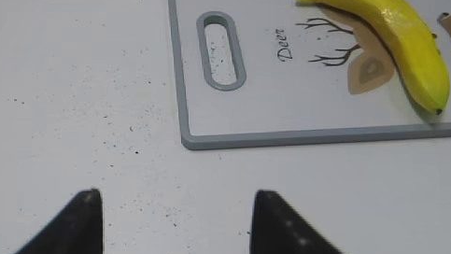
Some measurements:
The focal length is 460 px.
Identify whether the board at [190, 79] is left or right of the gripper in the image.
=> right
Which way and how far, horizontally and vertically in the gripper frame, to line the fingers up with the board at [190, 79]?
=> right by 15 mm and down by 56 mm
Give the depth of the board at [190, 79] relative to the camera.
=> 427 mm
